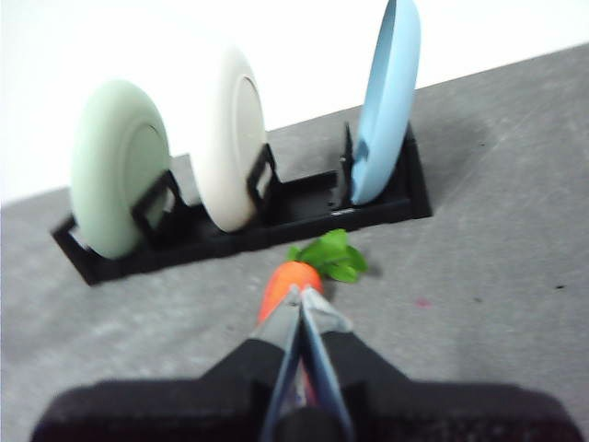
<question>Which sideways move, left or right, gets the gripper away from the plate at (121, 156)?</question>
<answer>right</answer>
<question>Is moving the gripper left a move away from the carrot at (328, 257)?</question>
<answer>yes</answer>
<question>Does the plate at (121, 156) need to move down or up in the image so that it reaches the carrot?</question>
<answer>down</answer>
